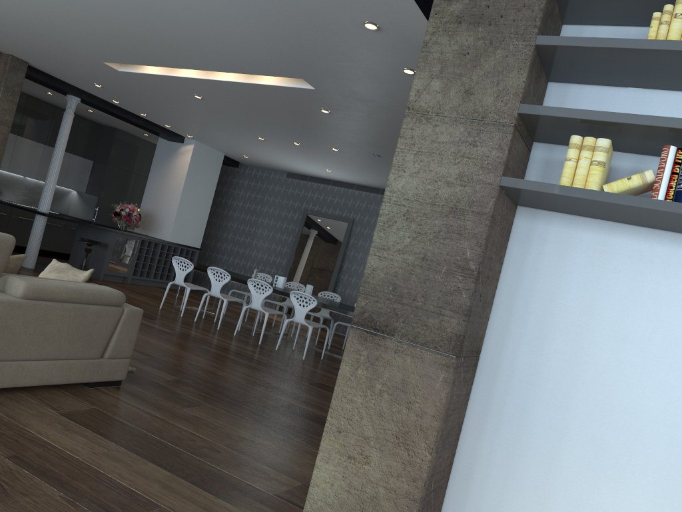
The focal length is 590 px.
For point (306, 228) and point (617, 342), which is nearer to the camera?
point (617, 342)

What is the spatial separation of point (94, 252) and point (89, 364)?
7.10m

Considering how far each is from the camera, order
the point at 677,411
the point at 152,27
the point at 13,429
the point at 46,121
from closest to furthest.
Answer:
the point at 677,411
the point at 13,429
the point at 152,27
the point at 46,121

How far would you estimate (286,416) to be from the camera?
4698mm

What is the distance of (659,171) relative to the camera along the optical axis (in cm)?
225

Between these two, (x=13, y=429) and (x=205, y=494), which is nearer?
(x=205, y=494)

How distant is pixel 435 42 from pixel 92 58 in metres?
5.94

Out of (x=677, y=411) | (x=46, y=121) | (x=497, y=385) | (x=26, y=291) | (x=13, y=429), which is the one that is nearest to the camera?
(x=677, y=411)

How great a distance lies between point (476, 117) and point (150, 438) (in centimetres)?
255

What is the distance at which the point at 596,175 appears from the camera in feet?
7.71

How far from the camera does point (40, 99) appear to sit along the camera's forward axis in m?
11.5

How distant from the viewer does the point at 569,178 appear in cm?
240

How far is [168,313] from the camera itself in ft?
28.3

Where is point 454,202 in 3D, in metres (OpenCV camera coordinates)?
(0.49, -0.23, 2.55)

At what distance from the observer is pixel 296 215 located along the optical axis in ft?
41.1

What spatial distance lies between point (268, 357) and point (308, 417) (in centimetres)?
233

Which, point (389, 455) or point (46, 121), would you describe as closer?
point (389, 455)

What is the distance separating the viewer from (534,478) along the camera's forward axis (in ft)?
8.63

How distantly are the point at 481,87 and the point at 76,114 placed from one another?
11.7 metres

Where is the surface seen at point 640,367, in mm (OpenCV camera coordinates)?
(1269, 470, 2504)

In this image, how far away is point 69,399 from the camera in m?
3.78

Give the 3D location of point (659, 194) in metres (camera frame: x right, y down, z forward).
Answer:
(1.21, -0.23, 2.24)

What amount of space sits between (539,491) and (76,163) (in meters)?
12.2
